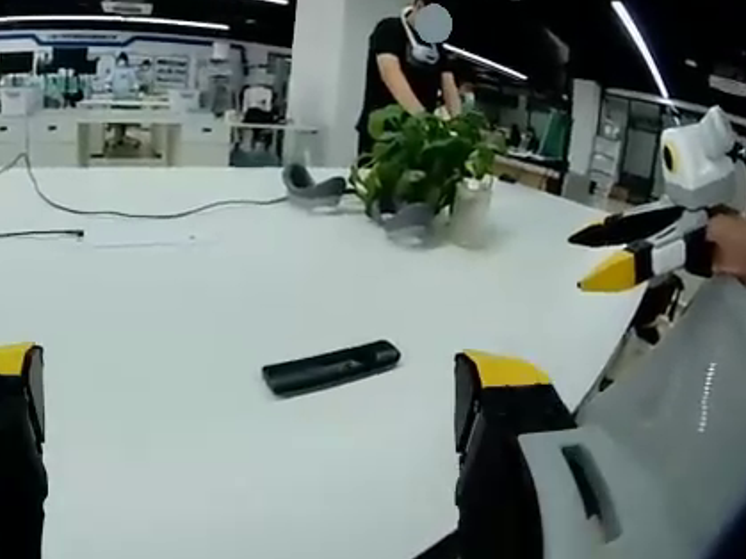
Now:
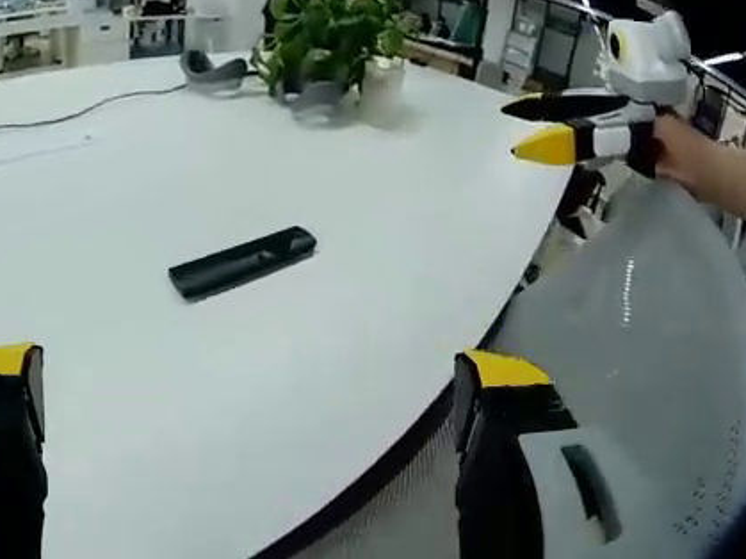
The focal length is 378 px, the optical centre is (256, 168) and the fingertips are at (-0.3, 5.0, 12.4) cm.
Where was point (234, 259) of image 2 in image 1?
[324, 364]
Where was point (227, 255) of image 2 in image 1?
[317, 360]
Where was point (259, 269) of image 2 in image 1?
[346, 375]
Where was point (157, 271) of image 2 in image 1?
[251, 369]
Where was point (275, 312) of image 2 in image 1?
[356, 415]
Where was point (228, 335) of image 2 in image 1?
[311, 431]
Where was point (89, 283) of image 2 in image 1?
[186, 370]
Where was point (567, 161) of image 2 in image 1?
[627, 286]
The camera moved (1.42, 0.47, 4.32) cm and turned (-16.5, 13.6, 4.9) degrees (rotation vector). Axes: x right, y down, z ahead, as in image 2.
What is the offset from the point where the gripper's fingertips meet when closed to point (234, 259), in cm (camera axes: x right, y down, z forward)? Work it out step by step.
Match in image 1: (324, 364)
Lens distortion: too large to triangulate
Depth by eye ≈ 34.6 cm
Right of the camera ≈ -2.0 cm
Down from the camera ≈ 8.5 cm
From the fingertips = (right, down, depth) - fingertips = (-2.0, 8.5, 34.6) - (-0.3, 5.0, 12.4) = (-1.7, 3.5, 22.2) cm
Between the fingers? no
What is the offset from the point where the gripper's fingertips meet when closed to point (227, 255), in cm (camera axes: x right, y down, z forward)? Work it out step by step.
Match in image 1: (317, 360)
Lens distortion: too large to triangulate
Depth by eye ≈ 34.9 cm
Right of the camera ≈ -2.8 cm
Down from the camera ≈ 8.2 cm
From the fingertips = (right, down, depth) - fingertips = (-2.8, 8.2, 34.9) - (-0.3, 5.0, 12.4) = (-2.5, 3.2, 22.5) cm
Between the fingers? no
